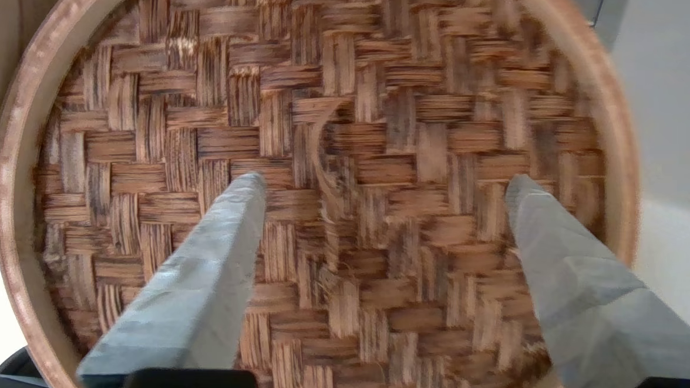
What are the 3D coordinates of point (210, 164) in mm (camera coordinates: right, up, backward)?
(-58, 13, -164)

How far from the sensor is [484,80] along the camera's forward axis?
159 mm

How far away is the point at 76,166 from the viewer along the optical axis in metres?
0.167

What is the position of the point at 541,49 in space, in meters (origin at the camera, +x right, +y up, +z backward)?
(0.084, 0.062, -0.159)

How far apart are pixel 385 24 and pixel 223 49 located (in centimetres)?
6.8

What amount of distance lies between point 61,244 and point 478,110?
192 mm

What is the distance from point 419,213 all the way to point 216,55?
0.356ft

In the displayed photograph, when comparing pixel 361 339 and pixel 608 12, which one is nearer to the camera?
pixel 361 339

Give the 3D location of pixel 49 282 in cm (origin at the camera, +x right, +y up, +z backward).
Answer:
(-13.2, -4.0, -17.3)

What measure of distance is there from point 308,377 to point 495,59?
164mm

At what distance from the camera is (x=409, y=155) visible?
0.532ft

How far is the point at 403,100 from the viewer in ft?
0.522

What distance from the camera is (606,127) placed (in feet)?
0.526

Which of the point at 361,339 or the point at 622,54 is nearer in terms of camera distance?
the point at 361,339

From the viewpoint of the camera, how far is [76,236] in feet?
0.559

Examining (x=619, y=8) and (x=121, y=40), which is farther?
(x=619, y=8)

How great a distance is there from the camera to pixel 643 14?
340 mm

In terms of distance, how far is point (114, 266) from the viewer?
17.1 centimetres

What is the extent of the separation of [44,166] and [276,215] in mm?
104

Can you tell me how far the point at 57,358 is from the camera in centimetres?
16.4

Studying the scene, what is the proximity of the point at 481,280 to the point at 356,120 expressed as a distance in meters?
0.091
